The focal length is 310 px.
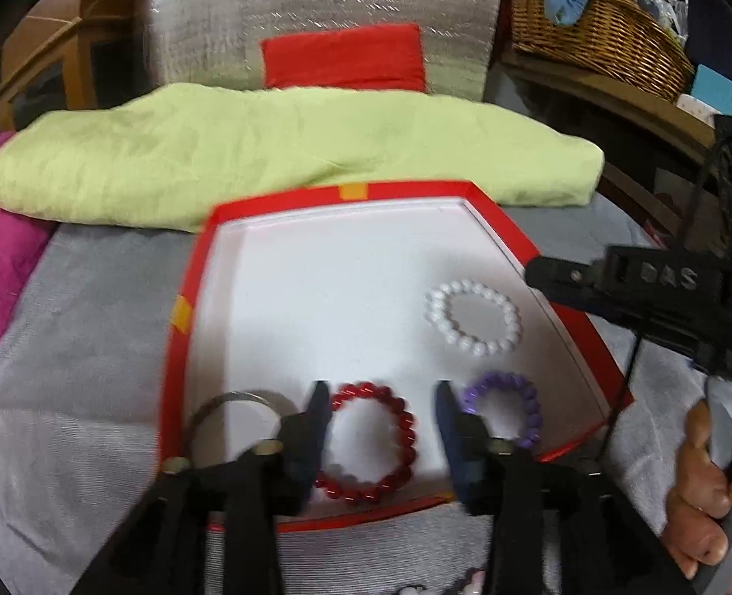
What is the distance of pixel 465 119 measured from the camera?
1.122 feet

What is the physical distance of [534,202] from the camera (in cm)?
34.4

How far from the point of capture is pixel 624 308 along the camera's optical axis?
0.305ft

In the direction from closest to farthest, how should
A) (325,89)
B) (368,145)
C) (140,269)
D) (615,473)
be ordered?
(615,473), (140,269), (368,145), (325,89)

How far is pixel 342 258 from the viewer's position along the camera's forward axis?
24.6 centimetres

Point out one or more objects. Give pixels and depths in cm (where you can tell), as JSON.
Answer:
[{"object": "red bracelet", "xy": [368, 443]}, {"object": "red tray", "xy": [179, 368], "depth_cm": 15.7}]

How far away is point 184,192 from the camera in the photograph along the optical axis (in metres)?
0.251

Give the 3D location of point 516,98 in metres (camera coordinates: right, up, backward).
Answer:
(0.479, 0.658, -0.766)

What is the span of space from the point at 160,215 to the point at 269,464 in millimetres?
290

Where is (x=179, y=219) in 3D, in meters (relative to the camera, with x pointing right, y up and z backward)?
(-0.189, 0.080, -0.265)

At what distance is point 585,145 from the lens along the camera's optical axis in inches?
12.75

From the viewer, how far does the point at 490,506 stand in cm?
6.5

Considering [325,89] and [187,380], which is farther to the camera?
[325,89]

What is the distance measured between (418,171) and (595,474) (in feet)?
1.027

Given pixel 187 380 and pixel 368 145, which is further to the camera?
pixel 368 145

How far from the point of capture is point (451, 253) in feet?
0.845

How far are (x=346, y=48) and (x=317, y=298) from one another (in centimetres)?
71.8

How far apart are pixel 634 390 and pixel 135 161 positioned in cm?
49.8
